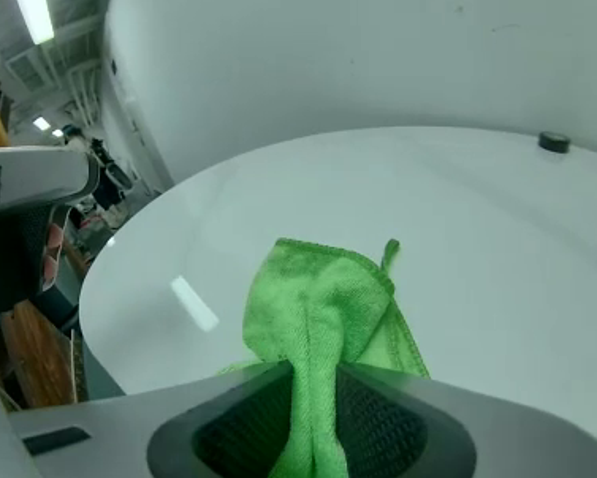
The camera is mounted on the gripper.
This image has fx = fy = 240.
Operator: Give me the depth of the fuzzy green microfibre cloth at x=320, y=309. (in cm) Roughly is fine. Don't use digits.
Robot: eleven centimetres
Operator: Give me the depth of point x=391, y=62. (in cm) Roughly is fine. Don't use digits.
Robot: forty centimetres
Operator: Give me the depth of point x=285, y=113. (in cm) Roughly is fine. Don't use digits.
Robot: seventy centimetres
